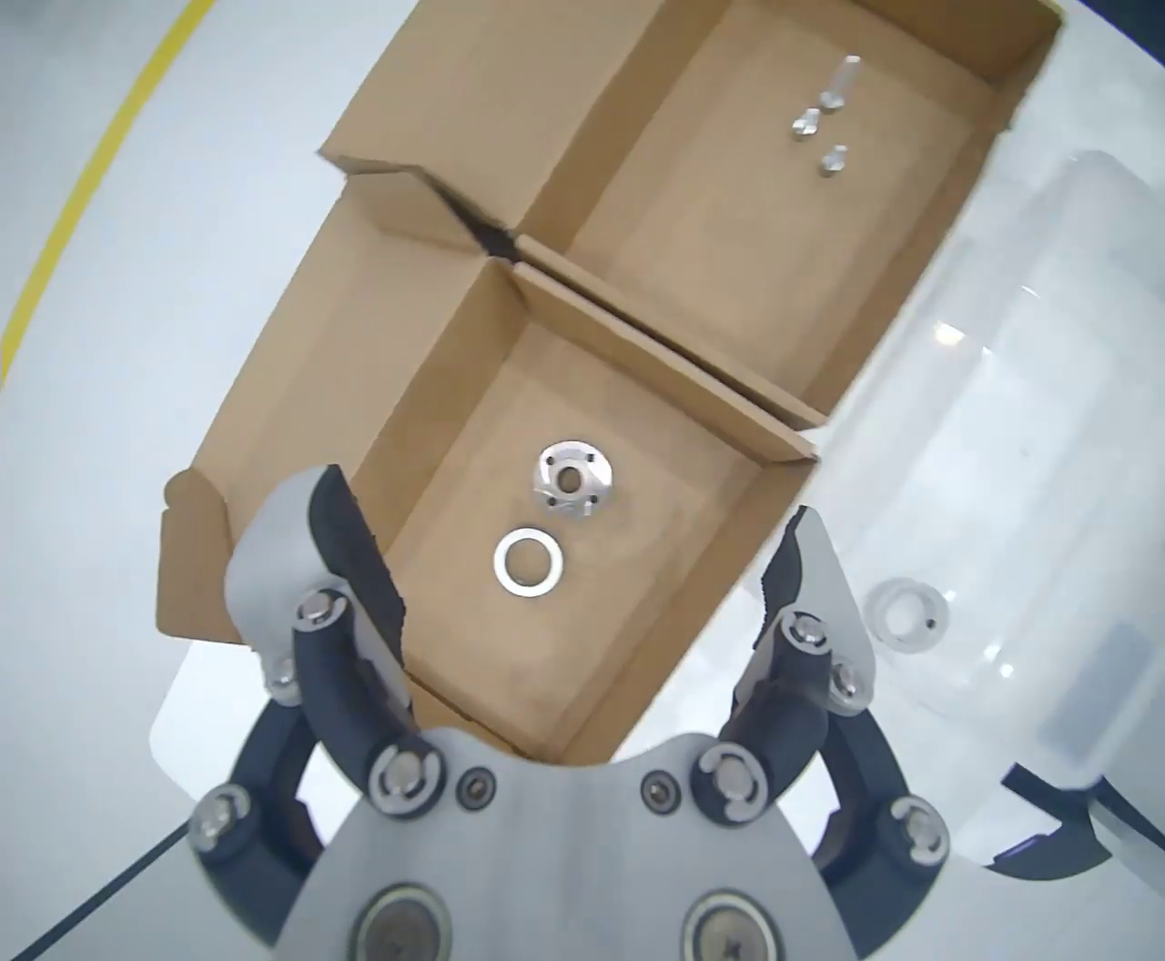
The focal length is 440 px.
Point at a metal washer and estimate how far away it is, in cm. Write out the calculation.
Position in the image: (520, 535)
Edge pixels: (493, 562), (563, 562)
Apparent span = 563 - 493 = 70 px
Actual span ≈ 5.1 cm
Distance from the camera = focal length · actual span / apparent span = 440 · 5.1 / 70 = 32.1 cm
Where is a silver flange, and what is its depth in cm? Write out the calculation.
Position in the image: (572, 471)
Edge pixels: (534, 470), (612, 483)
Apparent span = √((612 - 534)² + (483 - 470)²) = 79 px
Actual span ≈ 5.6 cm
Distance from the camera = focal length · actual span / apparent span = 440 · 5.6 / 79 = 31.2 cm
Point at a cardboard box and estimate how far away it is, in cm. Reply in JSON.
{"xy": [624, 135], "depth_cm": 29.1}
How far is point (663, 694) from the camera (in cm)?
31.6
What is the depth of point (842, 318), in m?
0.294
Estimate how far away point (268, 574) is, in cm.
8.6
